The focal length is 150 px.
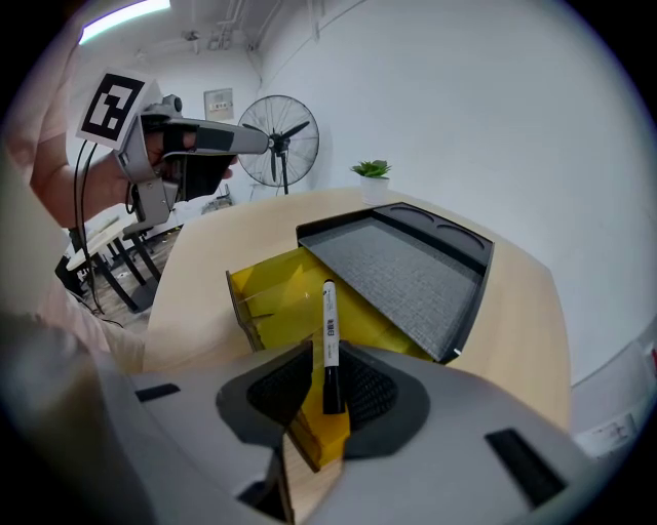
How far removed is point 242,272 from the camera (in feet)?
0.555

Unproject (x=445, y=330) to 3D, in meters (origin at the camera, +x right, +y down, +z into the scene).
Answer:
(0.090, 0.051, 0.097)

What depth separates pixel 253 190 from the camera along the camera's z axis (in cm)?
244.8

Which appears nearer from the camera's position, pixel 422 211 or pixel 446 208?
pixel 422 211

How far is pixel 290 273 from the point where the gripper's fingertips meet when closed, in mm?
115

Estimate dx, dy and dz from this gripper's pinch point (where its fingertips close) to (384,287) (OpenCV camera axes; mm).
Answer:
(57, -32, 27)

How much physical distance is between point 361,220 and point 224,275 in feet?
0.809

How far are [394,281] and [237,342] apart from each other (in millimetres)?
180

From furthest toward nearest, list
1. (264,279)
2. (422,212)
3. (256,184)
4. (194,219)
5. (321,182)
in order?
(256,184) > (321,182) > (194,219) > (422,212) > (264,279)

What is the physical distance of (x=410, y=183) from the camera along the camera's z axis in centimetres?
68.0

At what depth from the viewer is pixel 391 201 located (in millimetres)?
579

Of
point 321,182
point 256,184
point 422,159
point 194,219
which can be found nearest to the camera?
point 194,219

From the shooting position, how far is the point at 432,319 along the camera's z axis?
0.106 m

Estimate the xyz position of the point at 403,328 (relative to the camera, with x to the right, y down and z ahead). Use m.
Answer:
(0.055, 0.047, 0.102)

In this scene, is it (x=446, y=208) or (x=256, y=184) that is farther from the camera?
(x=256, y=184)

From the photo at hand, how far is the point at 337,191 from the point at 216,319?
688 millimetres

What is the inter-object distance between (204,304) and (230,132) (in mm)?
216

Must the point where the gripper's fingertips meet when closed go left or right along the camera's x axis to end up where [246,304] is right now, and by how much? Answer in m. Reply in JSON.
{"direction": "left", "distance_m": 0.094}

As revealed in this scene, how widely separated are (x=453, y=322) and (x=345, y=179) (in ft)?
3.779

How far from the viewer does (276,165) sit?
1.164 m

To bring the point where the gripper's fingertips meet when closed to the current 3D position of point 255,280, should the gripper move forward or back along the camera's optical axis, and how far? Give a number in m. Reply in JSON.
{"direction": "forward", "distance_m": 0.075}

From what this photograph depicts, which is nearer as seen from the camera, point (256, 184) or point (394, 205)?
point (394, 205)

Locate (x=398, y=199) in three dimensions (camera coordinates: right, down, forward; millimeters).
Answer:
(311, -286, 618)

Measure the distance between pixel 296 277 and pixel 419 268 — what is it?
154 mm

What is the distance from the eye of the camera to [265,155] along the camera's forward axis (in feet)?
3.592

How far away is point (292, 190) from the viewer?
5.921 feet

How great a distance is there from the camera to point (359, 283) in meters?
0.137
